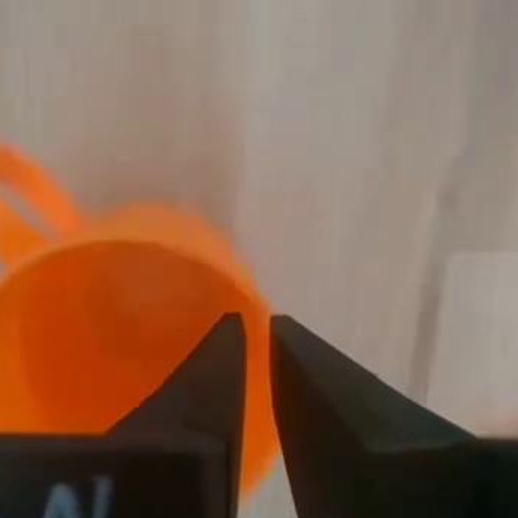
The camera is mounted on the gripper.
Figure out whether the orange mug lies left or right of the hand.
Left.

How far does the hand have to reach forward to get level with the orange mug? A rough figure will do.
Approx. 7 cm.

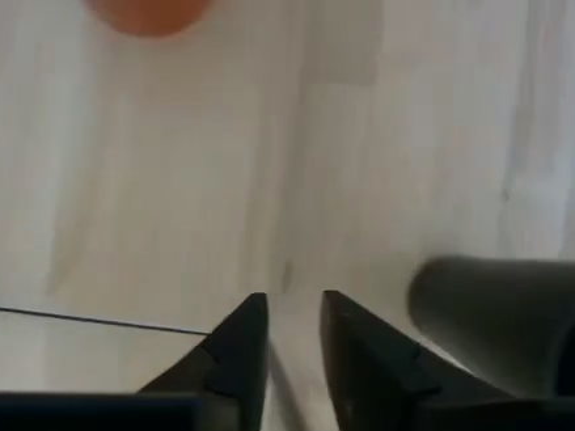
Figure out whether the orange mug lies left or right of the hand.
Left.

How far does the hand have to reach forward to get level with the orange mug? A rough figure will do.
Approx. 17 cm.

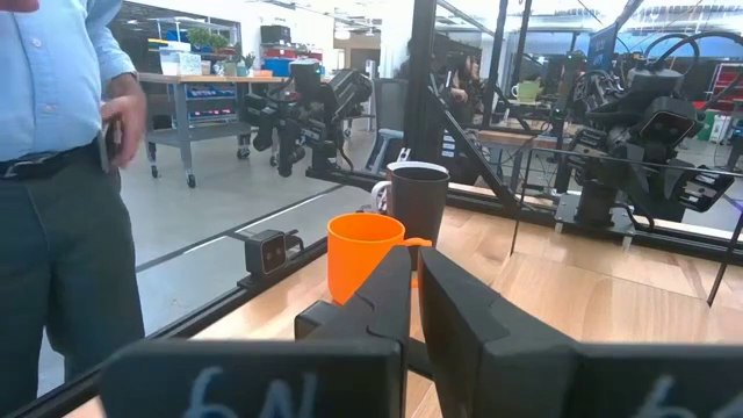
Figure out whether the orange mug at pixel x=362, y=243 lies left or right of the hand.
Left.

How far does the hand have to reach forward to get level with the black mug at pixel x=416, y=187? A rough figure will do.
Approx. 37 cm.

